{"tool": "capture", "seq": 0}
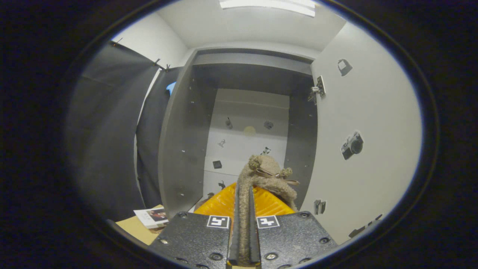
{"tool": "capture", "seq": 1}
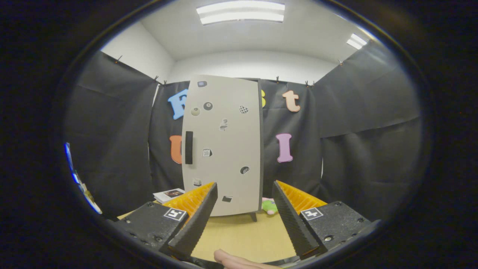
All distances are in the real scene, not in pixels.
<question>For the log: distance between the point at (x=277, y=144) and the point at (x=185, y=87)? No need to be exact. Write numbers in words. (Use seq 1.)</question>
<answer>One hundred twenty-four centimetres</answer>
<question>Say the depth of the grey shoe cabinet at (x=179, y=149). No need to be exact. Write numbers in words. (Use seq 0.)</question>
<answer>Thirty-two centimetres</answer>
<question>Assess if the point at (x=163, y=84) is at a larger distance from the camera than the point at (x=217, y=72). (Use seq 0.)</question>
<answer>Yes</answer>
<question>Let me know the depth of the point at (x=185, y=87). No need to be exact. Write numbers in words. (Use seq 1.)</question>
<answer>One hundred seventeen centimetres</answer>
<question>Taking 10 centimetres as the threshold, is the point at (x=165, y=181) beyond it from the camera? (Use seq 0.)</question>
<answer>Yes</answer>
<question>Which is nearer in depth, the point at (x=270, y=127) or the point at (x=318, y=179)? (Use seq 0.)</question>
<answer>The point at (x=318, y=179)</answer>
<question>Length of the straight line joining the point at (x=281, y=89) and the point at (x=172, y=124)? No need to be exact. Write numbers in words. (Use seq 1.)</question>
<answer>One hundred twenty-six centimetres</answer>
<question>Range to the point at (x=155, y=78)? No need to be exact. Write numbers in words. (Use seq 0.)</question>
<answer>Seventy-seven centimetres</answer>
